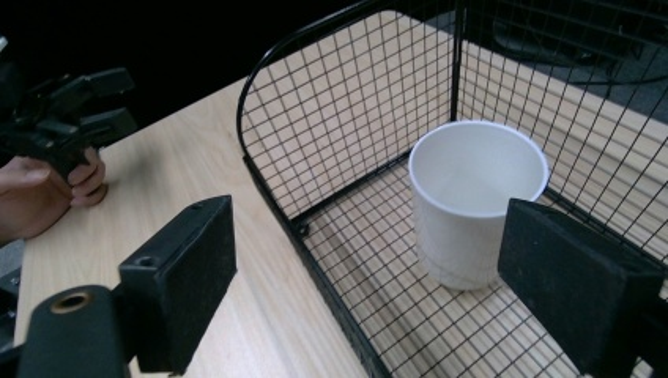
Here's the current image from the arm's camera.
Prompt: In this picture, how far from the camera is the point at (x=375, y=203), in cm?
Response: 32.2

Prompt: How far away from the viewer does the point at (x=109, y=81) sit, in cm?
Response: 38.3

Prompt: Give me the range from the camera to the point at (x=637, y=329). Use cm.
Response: 6.2

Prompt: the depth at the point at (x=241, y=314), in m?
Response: 0.281

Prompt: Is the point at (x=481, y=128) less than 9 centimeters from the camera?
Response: no

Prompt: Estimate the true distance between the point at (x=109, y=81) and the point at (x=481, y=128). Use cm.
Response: 39.4

